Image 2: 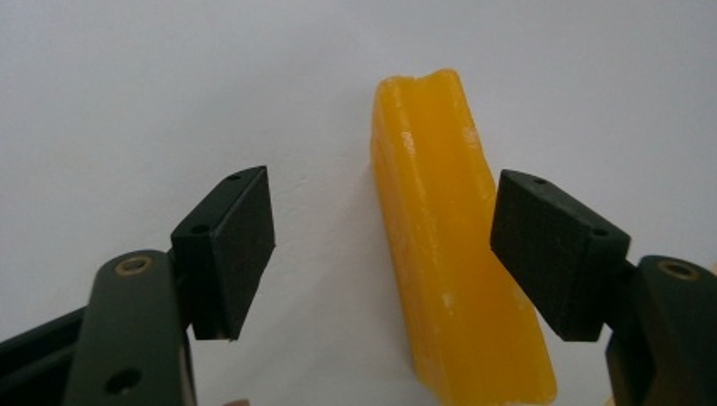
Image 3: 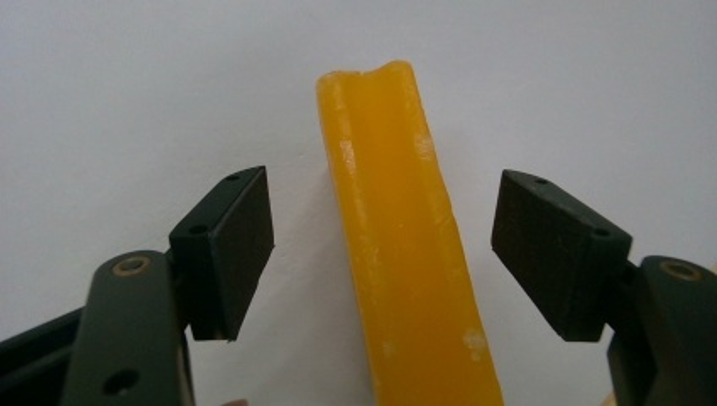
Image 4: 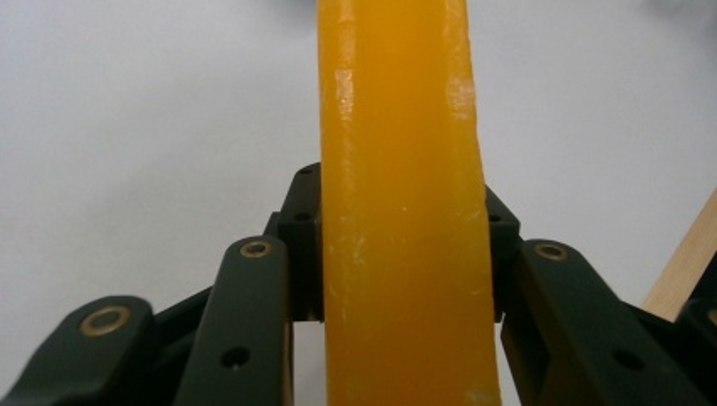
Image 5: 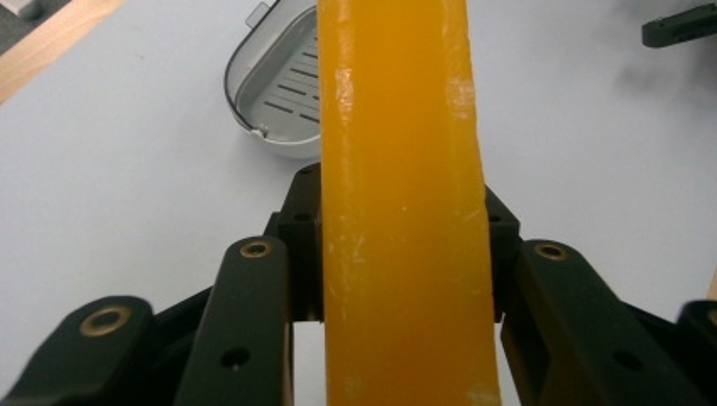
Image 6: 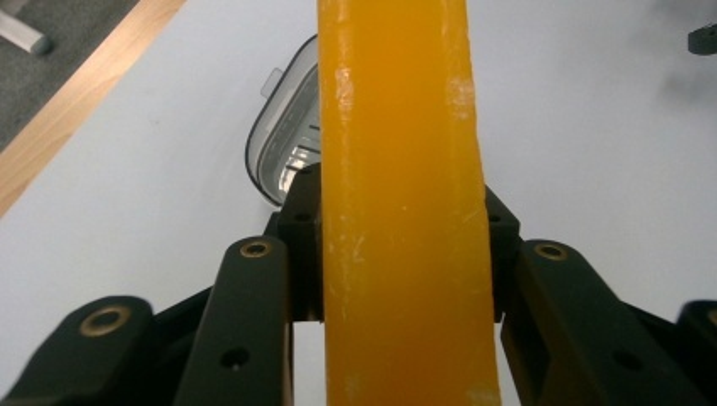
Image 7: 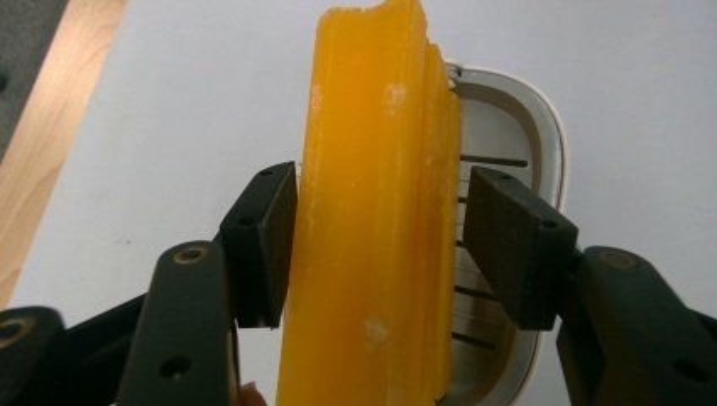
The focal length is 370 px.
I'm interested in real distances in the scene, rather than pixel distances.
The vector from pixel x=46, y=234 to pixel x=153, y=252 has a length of 65mm.
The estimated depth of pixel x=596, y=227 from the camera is 167mm.
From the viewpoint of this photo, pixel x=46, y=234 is 201mm away.
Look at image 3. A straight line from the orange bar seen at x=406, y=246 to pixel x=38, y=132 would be 181mm long.
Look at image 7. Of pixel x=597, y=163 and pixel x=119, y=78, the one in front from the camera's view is pixel x=597, y=163.
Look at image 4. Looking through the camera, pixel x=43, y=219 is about 173mm away.
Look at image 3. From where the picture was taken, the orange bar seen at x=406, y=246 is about 94mm away.
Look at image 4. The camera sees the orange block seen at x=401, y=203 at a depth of 72mm.
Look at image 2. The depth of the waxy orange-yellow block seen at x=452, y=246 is 109mm.
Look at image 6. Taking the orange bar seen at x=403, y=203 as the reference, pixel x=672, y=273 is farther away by 169mm.
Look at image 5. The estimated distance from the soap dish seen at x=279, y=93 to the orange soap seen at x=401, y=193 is 205mm.
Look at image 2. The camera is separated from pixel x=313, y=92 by 200mm.
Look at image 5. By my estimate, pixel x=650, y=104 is 301mm from the camera.
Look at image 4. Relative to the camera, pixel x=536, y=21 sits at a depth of 260mm.
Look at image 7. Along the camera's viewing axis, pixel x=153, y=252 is 192mm out.
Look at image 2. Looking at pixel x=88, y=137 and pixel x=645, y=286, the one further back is pixel x=88, y=137.
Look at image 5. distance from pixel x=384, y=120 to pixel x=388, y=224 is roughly 21mm
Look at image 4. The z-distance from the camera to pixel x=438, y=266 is 70mm.
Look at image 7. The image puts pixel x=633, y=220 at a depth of 165mm.
